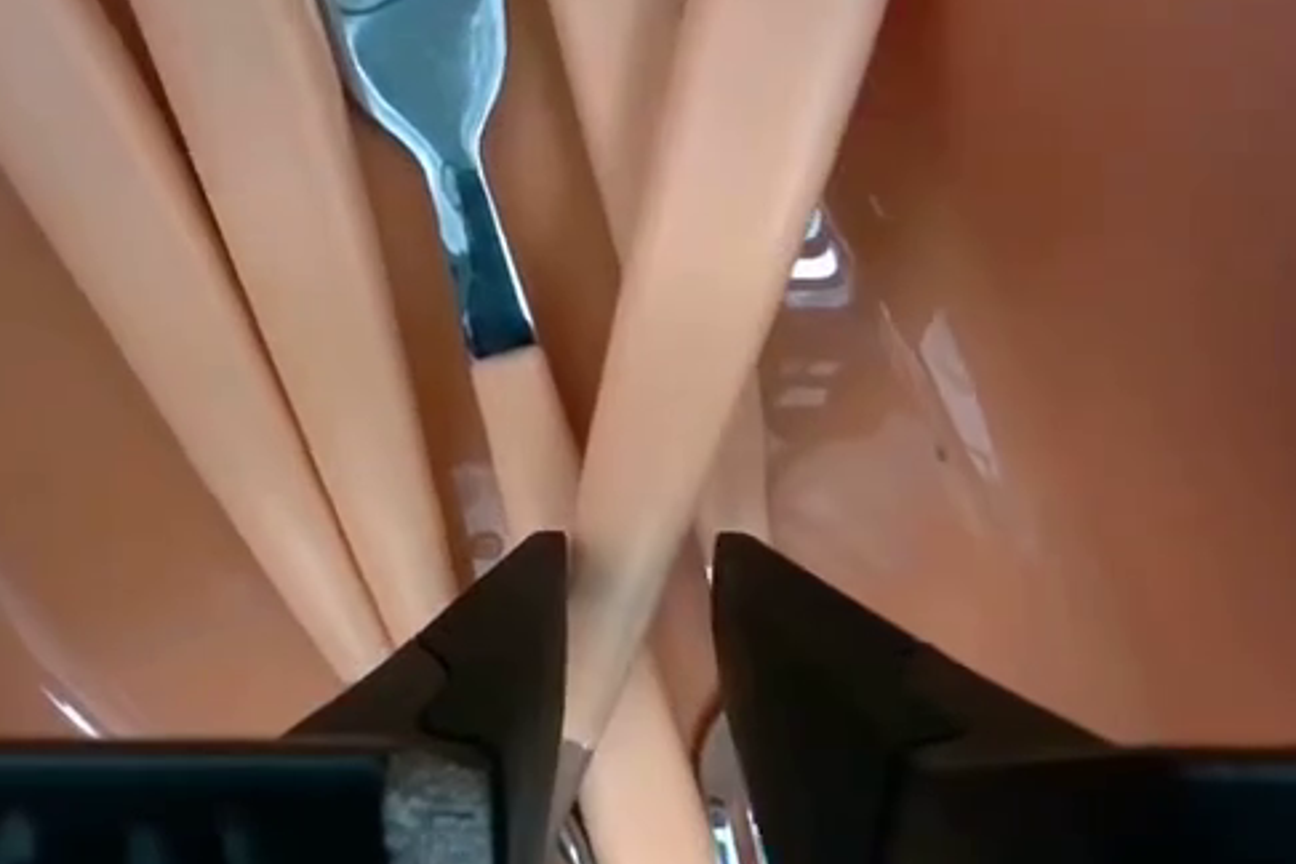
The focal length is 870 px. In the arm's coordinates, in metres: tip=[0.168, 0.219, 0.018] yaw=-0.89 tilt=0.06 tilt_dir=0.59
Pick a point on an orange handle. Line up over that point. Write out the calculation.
Orange handle: pixel (628, 566)
Spot straight below the gripper: (643, 562)
Gap right in the image ≈ -0.001 m
Gap up in the image ≈ 0.000 m
Image right, in the arm's axes = (cos(yaw), sin(yaw)) = (cos(-0.89), sin(-0.89)) = (0.629, -0.777)
Image up, in the arm's axes = (-sin(yaw), cos(yaw)) = (0.777, 0.629)
Move = gap right × image right + gap up × image up = -0.001 × (0.629, -0.777) + 0.000 × (0.777, 0.629) = (-0.001, 0.001) m
Target = tip + move = (0.168, 0.219) + (-0.001, 0.001) = (0.167, 0.220) m
Length of the move = √((-0.001)² + 0.001²) = 0.001 m
Lined up to begin with (within 0.02 m)? 0.001 < 0.02, so yes
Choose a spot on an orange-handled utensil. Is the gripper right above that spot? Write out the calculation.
Orange-handled utensil: pixel (724, 286)
Spot straight below the gripper: (643, 562)
Gap right in the image ≈ 0.008 m
Gap up in the image ≈ 0.036 m
Image right, in the arm's axes = (cos(yaw), sin(yaw)) = (cos(-0.89), sin(-0.89)) = (0.629, -0.777)
Image up, in the arm's axes = (-sin(yaw), cos(yaw)) = (0.777, 0.629)
Move = gap right × image right + gap up × image up = 0.008 × (0.629, -0.777) + 0.036 × (0.777, 0.629) = (0.033, 0.016) m
Target = tip + move = (0.168, 0.219) + (0.033, 0.016) = (0.201, 0.235) m
Length of the move = √(0.033² + 0.016²) = 0.037 m
Lined up (within 0.02 m)? 0.037 ≥ 0.02, so no
